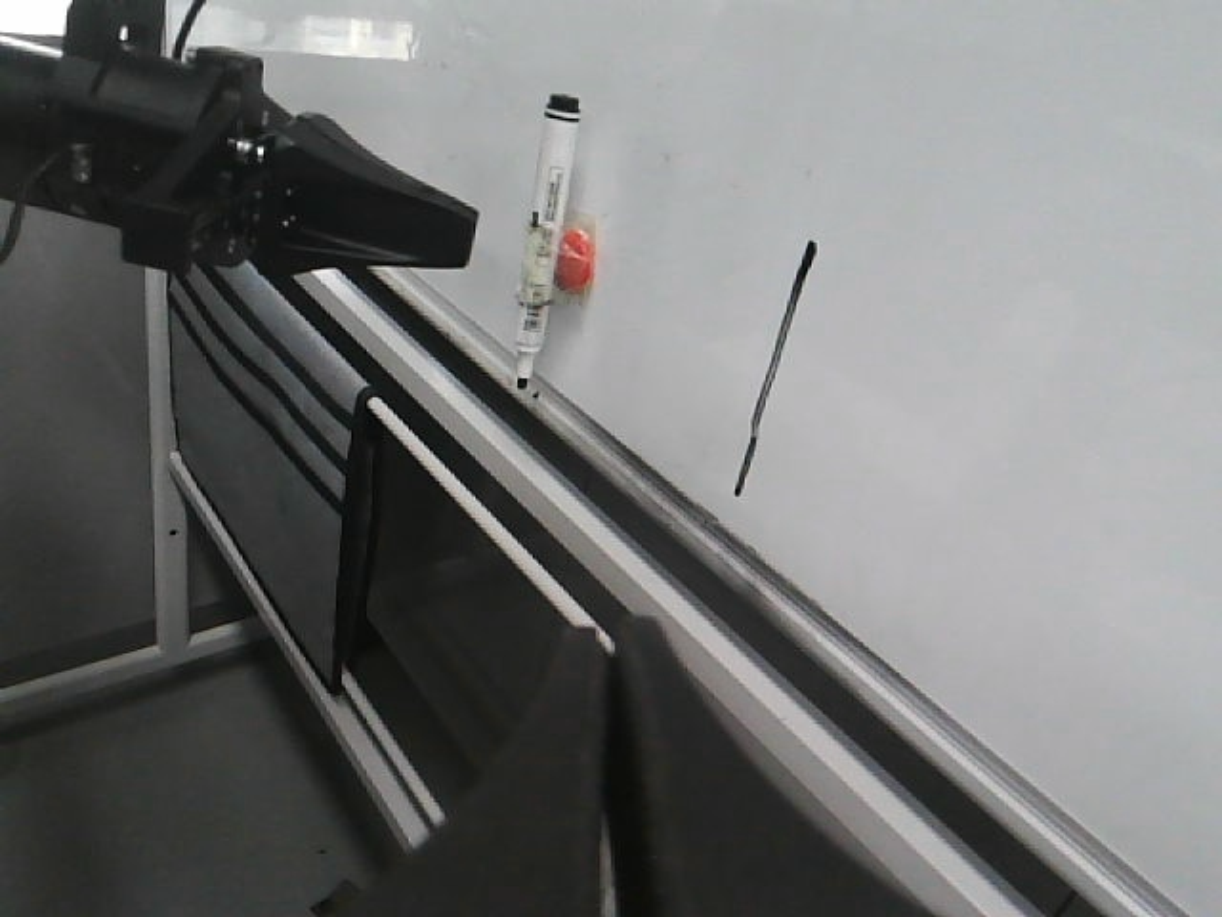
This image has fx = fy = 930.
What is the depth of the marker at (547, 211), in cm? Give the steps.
Actual size ≈ 13.8 cm
Edges: (521, 389), (565, 96)
Apparent size = sqrt((565 - 521)^2 + (389 - 96)^2) = 296 px
Depth = focal length * actual size / apparent size = 930 * 13.8 / 296 = 43.4 cm
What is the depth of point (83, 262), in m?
0.945
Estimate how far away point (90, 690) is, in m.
1.246
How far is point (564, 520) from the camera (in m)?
0.472
